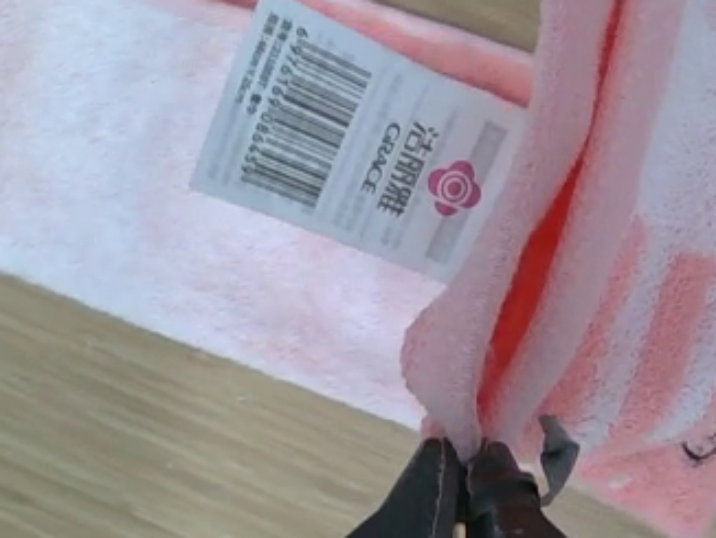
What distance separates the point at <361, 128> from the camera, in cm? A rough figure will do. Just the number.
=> 28
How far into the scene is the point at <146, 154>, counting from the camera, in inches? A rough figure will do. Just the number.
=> 12
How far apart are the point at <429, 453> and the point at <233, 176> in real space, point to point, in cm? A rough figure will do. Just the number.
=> 18
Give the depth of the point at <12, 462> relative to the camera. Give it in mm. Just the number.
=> 353
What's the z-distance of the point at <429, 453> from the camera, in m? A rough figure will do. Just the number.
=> 0.13
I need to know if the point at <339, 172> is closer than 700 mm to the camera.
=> yes
